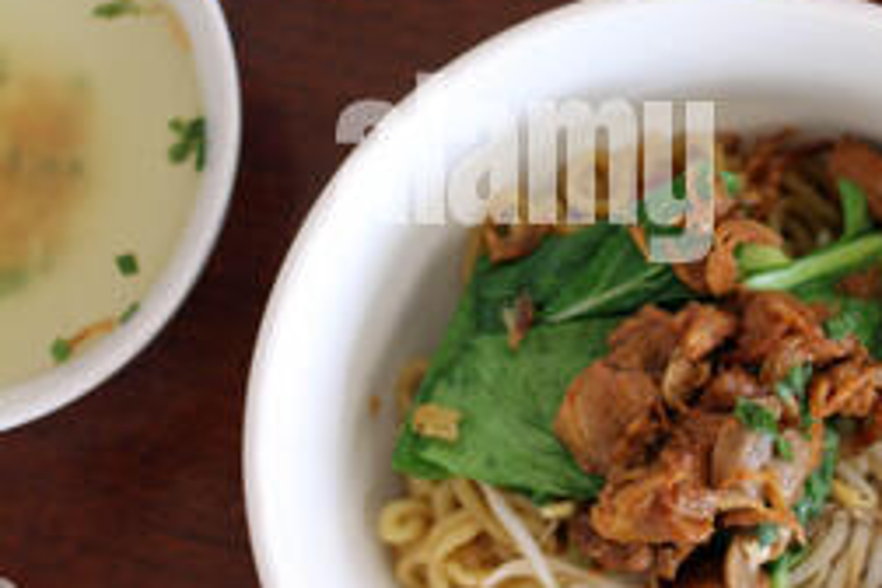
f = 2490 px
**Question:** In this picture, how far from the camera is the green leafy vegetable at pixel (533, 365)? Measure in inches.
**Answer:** 18.9 in

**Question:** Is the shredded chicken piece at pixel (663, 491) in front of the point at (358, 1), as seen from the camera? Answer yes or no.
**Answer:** Yes

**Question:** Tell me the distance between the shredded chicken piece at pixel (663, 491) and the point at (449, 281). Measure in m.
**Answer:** 0.079 m

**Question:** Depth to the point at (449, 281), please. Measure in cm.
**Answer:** 50.6 cm

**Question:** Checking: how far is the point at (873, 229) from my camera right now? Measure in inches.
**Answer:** 19.4 in

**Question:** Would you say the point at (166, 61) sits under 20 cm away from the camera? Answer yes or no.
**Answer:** No

